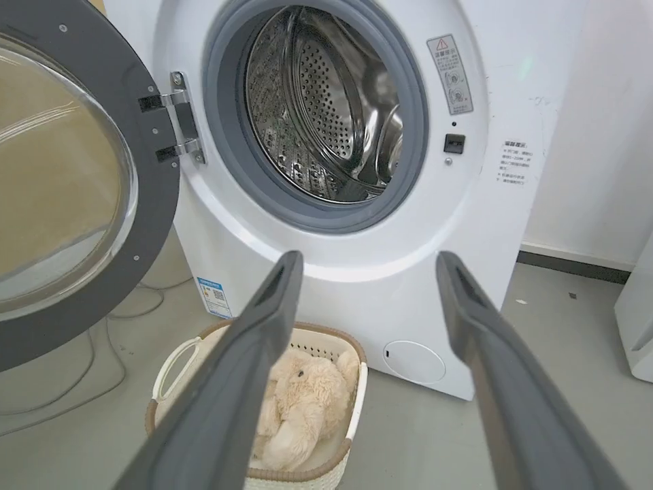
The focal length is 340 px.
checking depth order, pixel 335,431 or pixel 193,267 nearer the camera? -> pixel 335,431
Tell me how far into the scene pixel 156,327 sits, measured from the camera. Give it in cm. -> approximately 85.8 centimetres
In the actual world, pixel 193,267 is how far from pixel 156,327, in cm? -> approximately 23.1 centimetres
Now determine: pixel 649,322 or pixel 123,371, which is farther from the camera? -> pixel 123,371
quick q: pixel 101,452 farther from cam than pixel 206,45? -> yes
